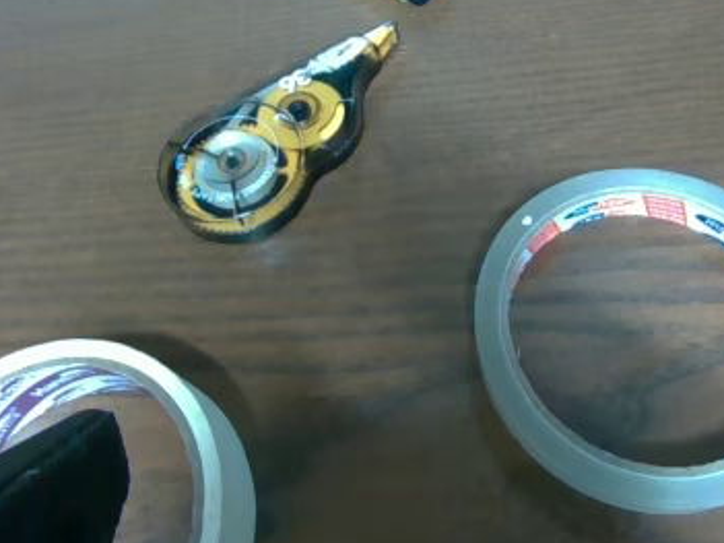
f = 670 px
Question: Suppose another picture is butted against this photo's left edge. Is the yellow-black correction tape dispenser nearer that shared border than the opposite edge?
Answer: yes

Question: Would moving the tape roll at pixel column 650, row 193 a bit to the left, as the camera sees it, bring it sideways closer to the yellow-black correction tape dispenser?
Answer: yes

